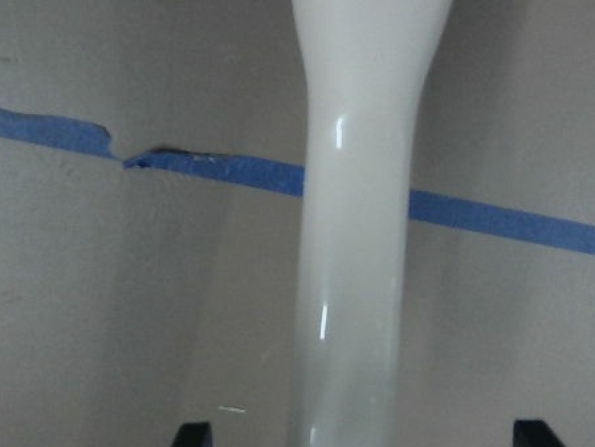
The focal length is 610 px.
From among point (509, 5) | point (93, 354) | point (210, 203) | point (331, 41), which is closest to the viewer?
point (331, 41)

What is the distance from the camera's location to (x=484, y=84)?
0.179 metres

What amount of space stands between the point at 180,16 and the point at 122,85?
1.05 inches

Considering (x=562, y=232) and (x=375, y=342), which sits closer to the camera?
(x=375, y=342)

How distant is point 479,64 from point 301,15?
73 millimetres

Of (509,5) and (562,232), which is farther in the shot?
(562,232)

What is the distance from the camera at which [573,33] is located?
17.4 cm

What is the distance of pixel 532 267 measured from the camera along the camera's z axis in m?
0.202

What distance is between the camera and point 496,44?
0.175 metres

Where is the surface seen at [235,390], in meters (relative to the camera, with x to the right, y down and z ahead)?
(-0.022, 0.060, 0.221)

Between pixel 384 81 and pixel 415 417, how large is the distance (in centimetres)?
14.4

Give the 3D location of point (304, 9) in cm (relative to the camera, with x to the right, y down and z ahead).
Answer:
(0.1, -4.4, 12.5)

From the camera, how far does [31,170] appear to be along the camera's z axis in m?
0.191

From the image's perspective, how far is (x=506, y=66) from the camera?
0.582ft

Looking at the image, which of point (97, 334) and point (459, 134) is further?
point (97, 334)

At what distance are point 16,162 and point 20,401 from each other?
0.089m

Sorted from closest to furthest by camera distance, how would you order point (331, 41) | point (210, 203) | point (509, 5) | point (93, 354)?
point (331, 41), point (509, 5), point (210, 203), point (93, 354)

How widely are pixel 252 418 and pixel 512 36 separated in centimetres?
15.6

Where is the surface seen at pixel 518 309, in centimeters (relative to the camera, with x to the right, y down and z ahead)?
(7.6, 3.0, 20.7)

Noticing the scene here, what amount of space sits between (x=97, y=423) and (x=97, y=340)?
36 mm

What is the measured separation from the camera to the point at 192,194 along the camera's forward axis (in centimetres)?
19.3

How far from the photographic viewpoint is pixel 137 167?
0.623 feet

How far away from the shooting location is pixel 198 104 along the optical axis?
18.3cm
